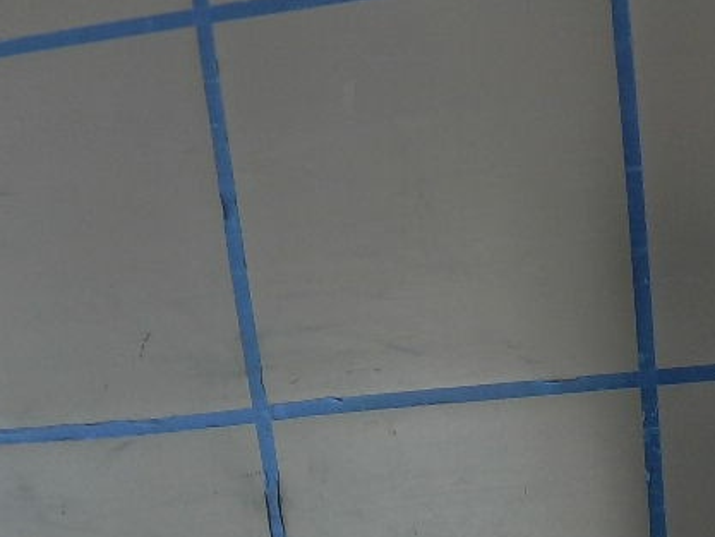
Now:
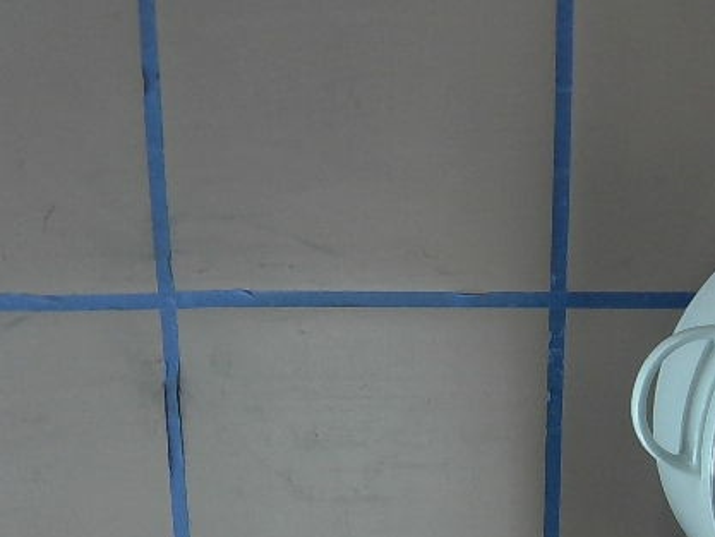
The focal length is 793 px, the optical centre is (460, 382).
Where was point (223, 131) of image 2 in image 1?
[302, 247]
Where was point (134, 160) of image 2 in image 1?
[220, 283]
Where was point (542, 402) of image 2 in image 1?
[642, 482]
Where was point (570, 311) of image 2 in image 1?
[661, 388]
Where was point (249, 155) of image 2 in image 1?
[328, 267]
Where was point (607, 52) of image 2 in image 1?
[675, 127]
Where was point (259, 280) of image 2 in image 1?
[348, 386]
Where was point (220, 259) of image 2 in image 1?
[309, 370]
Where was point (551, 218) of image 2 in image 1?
[633, 298]
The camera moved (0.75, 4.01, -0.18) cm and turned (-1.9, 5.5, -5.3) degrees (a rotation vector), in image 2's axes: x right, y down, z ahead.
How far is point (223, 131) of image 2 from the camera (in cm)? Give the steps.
In image 1: (302, 247)
Lens distortion: small
Corrected for the turn = (302, 247) rotated by (1.9, -5.5, 5.3) degrees = (235, 198)
Disparity in y = 198 - 131 = 67 px
Pixels from centre = 198 - 382 = -184 px
Depth = (focal length × move down - pixels from centre × move ahead) / disparity = (793 × 4.01 - (-184) × (-0.18)) / 67 = (3179.93 - 33.12) / 67 = 3146.81 / 67 = 47.0 cm
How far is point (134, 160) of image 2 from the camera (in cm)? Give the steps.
In image 1: (220, 283)
Lens distortion: small
Corrected for the turn = (220, 283) rotated by (1.9, -5.5, 5.3) degrees = (145, 226)
Disparity in y = 226 - 160 = 66 px
Pixels from centre = 226 - 382 = -156 px
Depth = (focal length × move down - pixels from centre × move ahead) / disparity = (793 × 4.01 - (-156) × (-0.18)) / 66 = (3179.93 - 28.08) / 66 = 3151.85 / 66 = 47.8 cm
